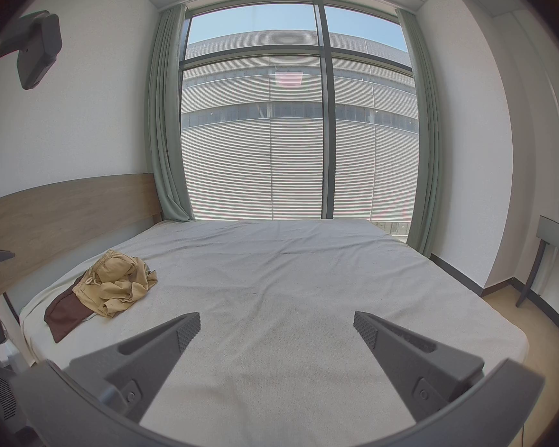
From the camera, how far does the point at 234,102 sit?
1326 mm

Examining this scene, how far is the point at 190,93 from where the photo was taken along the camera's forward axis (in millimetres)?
1274

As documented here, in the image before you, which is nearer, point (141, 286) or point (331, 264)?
point (141, 286)

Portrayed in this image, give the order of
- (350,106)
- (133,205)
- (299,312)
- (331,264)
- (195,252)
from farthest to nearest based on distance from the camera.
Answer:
(350,106) → (133,205) → (195,252) → (331,264) → (299,312)

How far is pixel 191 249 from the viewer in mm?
845

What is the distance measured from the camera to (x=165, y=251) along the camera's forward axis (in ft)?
2.590

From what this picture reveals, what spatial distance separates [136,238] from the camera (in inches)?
37.99

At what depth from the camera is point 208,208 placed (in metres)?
1.540

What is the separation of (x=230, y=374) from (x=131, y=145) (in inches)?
68.09

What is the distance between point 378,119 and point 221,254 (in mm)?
1730

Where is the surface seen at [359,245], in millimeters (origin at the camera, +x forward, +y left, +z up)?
(872, -444, -121)

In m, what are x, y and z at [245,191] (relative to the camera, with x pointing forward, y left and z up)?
(1.526, 0.319, 0.299)

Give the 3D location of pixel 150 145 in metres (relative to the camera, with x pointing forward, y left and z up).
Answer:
(1.193, 1.161, 0.713)

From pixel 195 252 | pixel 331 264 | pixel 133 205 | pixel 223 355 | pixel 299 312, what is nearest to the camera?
pixel 223 355

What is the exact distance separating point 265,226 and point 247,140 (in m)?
0.820

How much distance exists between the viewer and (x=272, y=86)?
1305mm

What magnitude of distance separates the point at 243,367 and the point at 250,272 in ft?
1.257

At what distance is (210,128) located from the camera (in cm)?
137.1

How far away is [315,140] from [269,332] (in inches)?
60.49

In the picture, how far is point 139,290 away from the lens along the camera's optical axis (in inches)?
17.66

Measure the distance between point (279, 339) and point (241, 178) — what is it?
54.57 inches

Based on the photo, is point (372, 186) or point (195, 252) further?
point (372, 186)

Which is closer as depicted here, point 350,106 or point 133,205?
point 133,205
